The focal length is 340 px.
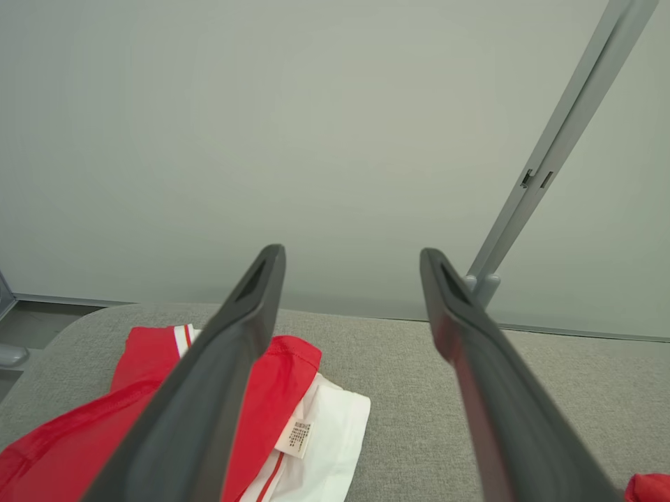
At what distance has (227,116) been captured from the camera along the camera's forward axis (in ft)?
1.324

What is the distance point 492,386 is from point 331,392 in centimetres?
20.8

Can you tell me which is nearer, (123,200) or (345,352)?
(345,352)

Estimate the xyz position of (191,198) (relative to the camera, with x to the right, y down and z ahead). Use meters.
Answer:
(-0.198, -0.074, 0.471)

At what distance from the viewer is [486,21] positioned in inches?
14.73

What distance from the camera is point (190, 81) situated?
0.371 m

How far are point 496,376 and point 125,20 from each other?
430 millimetres

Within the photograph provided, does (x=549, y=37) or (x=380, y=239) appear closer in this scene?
(x=549, y=37)

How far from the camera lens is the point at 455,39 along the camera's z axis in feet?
1.260

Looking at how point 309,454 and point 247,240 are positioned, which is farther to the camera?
point 247,240

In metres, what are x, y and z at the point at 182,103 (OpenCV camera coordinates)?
(-0.175, -0.170, 0.384)

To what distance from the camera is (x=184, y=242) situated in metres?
0.521

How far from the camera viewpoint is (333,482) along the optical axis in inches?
8.89

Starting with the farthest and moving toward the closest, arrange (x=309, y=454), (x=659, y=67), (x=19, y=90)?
(x=659, y=67) → (x=19, y=90) → (x=309, y=454)

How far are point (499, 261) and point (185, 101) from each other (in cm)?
57.0

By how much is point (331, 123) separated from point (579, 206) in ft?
1.464

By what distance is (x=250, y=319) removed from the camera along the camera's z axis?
8.0cm

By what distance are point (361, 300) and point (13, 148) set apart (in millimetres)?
561

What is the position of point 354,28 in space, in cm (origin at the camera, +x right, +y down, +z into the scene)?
(2.2, -24.6, 36.3)

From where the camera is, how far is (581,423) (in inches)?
12.81

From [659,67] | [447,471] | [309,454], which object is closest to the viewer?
[309,454]

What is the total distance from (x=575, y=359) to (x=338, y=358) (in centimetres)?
28.8

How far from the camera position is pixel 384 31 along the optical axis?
36.9 cm
